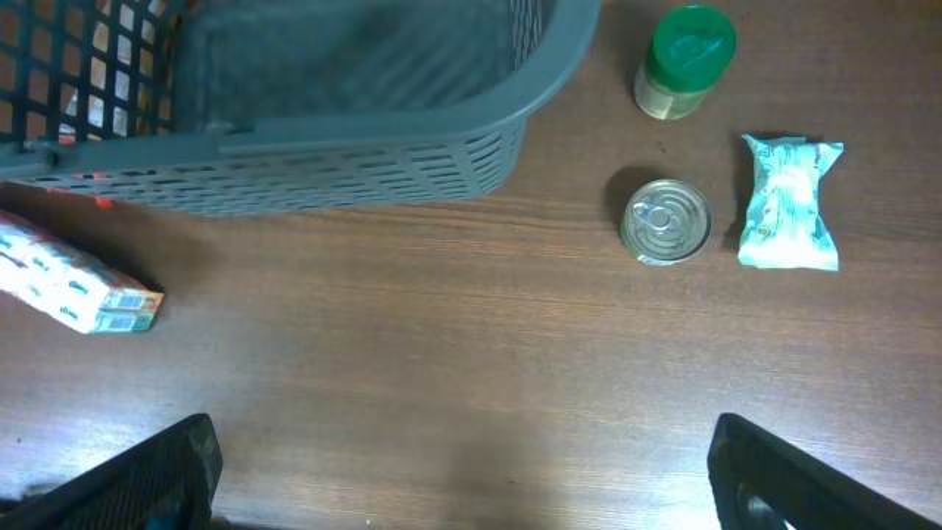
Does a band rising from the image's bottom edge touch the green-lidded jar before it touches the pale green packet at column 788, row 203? no
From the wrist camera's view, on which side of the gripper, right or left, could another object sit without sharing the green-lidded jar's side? left
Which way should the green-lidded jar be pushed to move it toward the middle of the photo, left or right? left
